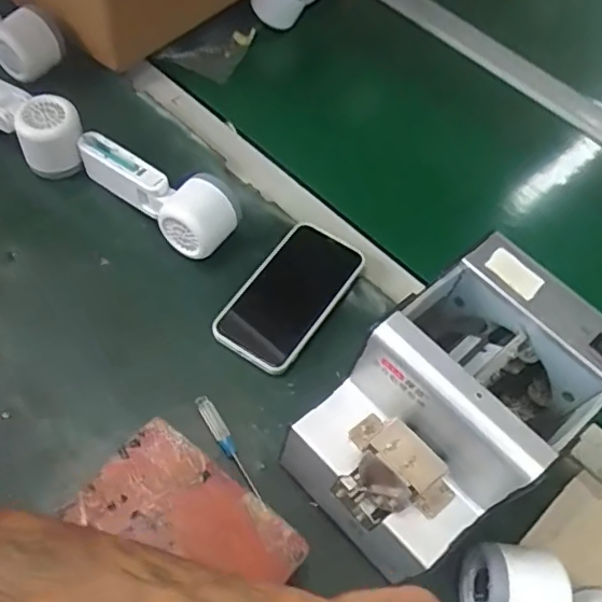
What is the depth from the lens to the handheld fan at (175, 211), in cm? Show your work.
Opposite edges: (87, 131), (222, 244)
Real size parallel to the image plane ≈ 16.1 cm
Size in the image = √((222 − 87)² + (244 − 131)²) = 176 px
Focal length ≈ 610 px
Distance = focal length × real size ÷ size in the image = 610 × 16.1 ÷ 176 = 55.8 cm
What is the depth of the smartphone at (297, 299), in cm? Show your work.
Opposite edges: (333, 237), (241, 357)
Real size parallel to the image plane ≈ 13.1 cm
Size in the image = √((333 − 241)² + (357 − 237)²) = 151 px
Distance = focal length × real size ÷ size in the image = 610 × 13.1 ÷ 151 = 52.9 cm
